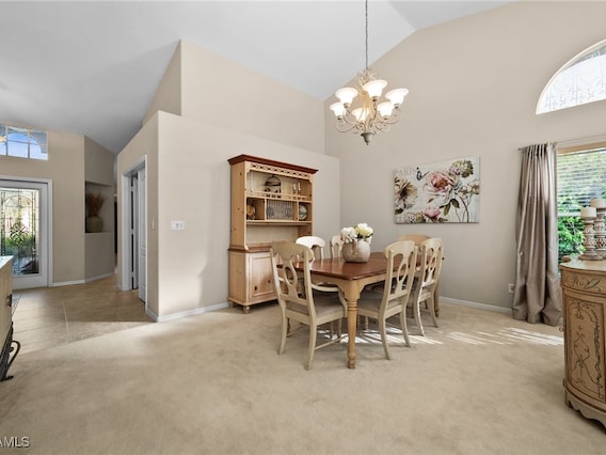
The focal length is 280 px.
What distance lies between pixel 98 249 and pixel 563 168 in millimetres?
8270

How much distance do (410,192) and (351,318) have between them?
9.62 feet

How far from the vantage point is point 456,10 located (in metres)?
3.96

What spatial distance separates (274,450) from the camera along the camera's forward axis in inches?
56.4

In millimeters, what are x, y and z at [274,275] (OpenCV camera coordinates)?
(-246, 408, 2441)

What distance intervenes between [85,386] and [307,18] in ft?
15.7

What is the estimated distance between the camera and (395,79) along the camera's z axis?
4789mm

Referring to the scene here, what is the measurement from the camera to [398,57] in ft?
15.5

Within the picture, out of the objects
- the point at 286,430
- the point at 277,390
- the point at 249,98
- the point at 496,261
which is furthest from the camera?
the point at 249,98

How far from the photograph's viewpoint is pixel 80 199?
5700 millimetres

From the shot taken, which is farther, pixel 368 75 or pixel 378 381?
pixel 368 75

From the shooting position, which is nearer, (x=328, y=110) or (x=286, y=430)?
(x=286, y=430)

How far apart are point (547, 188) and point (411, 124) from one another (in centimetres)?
202

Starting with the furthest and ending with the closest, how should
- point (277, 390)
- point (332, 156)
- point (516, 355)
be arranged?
1. point (332, 156)
2. point (516, 355)
3. point (277, 390)

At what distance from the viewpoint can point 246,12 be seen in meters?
3.61

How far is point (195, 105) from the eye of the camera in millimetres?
3928

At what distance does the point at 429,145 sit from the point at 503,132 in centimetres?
92

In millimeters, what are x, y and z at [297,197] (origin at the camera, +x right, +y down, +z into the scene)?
(-96, -476, 4432)

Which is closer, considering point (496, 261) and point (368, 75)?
point (368, 75)

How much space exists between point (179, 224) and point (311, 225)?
2.01 meters

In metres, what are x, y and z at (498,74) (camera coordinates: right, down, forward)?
(2.57, -2.01, 3.78)

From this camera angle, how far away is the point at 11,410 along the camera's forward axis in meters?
1.71

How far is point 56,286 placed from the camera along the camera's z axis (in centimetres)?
530
